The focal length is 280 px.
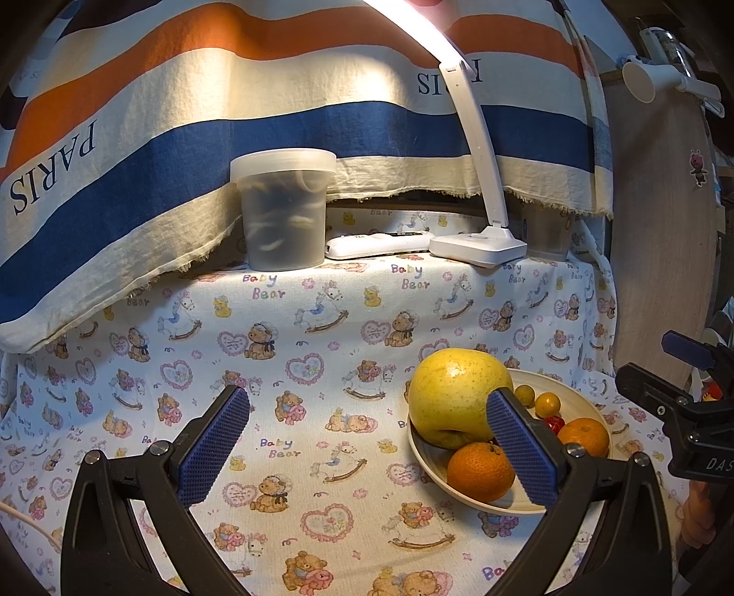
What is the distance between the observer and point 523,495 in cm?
15.1

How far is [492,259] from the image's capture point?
10.03 inches

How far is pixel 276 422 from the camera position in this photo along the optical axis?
0.245m

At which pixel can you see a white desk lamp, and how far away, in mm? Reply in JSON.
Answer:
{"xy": [480, 245], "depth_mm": 262}

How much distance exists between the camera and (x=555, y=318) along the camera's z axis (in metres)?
0.314

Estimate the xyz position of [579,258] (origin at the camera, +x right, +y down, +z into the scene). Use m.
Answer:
(0.352, -0.079, 0.362)

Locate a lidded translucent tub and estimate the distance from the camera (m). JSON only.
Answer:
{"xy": [285, 211], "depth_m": 0.226}

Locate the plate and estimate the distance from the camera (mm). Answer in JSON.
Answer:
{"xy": [578, 399], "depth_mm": 221}

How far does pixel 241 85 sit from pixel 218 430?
1.000 ft

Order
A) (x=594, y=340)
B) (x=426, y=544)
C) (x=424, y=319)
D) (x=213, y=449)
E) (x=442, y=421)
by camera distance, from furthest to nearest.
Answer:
(x=594, y=340) → (x=424, y=319) → (x=442, y=421) → (x=426, y=544) → (x=213, y=449)

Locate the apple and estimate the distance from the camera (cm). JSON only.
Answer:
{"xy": [454, 394], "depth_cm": 17.8}

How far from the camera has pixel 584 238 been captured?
1.093 ft

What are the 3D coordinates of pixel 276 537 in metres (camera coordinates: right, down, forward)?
(-0.058, 0.152, 0.133)

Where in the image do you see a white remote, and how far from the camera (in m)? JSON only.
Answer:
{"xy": [376, 243], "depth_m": 0.292}

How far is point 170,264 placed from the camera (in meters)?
0.182

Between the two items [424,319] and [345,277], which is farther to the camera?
[424,319]

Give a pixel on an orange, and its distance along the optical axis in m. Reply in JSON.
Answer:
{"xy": [480, 470], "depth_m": 0.148}

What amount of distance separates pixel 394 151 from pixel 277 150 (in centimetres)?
14.1

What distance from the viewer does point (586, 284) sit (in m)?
0.326

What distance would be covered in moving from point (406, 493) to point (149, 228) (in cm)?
27.7

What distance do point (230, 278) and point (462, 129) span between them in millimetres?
291

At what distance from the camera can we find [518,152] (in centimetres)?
25.0

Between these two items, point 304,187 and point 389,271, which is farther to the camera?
point 389,271
